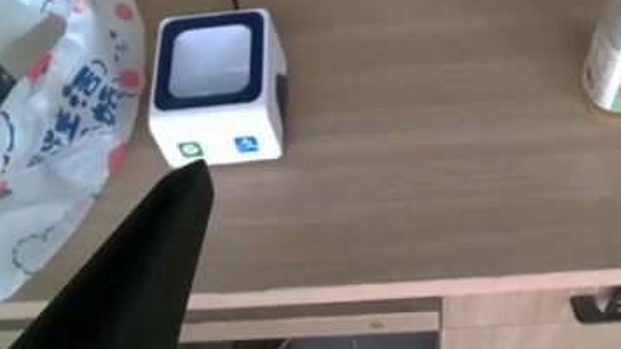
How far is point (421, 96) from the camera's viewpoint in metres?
0.50

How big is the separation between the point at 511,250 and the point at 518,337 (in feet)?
0.68

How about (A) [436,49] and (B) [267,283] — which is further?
(A) [436,49]

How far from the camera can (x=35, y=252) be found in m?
0.45

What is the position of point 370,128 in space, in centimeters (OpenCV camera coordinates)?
(5.3, -3.9, 49.0)

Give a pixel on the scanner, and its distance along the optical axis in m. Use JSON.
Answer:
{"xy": [218, 86], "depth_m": 0.462}

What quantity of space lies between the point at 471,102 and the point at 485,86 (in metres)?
0.02

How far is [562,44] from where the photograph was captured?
507 millimetres

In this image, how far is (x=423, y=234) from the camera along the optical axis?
42.4 centimetres

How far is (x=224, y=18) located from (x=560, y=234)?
1.051ft

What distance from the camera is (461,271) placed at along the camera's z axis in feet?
1.32

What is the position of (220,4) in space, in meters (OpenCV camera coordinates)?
(-0.089, -0.174, 0.616)

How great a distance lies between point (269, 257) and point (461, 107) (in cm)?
20.7

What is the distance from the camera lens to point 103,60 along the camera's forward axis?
0.45 meters

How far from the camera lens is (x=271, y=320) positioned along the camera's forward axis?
524 millimetres

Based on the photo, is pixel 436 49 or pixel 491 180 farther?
pixel 436 49

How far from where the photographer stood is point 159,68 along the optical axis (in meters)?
0.48
